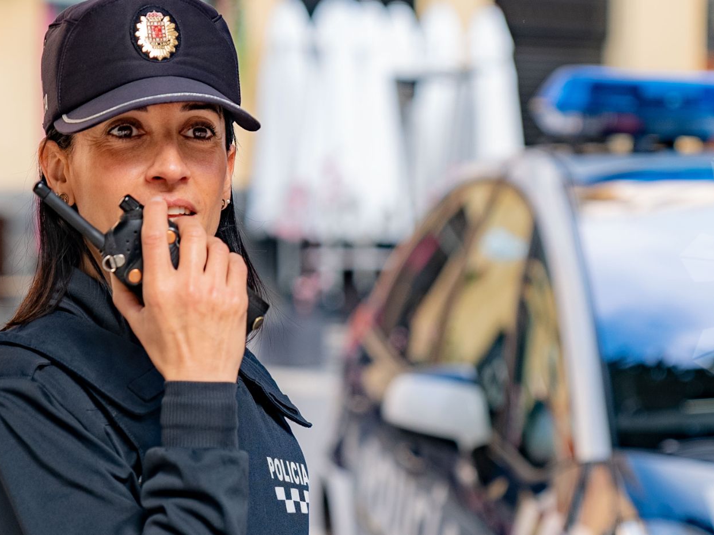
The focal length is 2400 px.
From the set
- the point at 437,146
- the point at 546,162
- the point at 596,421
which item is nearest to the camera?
the point at 596,421

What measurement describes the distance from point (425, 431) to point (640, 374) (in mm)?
598

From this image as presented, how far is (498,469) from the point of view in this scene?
4946 mm

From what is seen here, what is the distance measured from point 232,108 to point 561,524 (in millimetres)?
1938

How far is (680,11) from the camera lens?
2680 centimetres

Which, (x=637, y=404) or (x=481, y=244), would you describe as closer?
(x=637, y=404)

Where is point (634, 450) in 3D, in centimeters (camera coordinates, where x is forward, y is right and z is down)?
(449, 52, 34)

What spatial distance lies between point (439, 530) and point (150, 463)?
10.4ft

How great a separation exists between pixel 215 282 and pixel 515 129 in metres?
18.5

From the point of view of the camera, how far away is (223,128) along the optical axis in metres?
2.62

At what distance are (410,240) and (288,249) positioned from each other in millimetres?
14892

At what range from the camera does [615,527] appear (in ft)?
13.1

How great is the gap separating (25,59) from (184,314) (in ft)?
68.7

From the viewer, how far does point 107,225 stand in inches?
98.6

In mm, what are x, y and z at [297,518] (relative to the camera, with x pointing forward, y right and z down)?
(2615, -65, 273)

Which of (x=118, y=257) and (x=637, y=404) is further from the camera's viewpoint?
(x=637, y=404)

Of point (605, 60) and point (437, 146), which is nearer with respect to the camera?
point (437, 146)

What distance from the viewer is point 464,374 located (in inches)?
208

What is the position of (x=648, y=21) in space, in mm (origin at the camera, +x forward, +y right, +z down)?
(26614, 3227, -2724)

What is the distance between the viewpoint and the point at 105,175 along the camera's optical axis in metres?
2.49

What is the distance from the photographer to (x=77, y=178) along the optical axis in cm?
258

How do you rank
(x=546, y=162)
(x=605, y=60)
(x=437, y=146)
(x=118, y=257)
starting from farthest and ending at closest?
(x=605, y=60) > (x=437, y=146) > (x=546, y=162) > (x=118, y=257)

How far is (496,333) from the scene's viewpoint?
223 inches
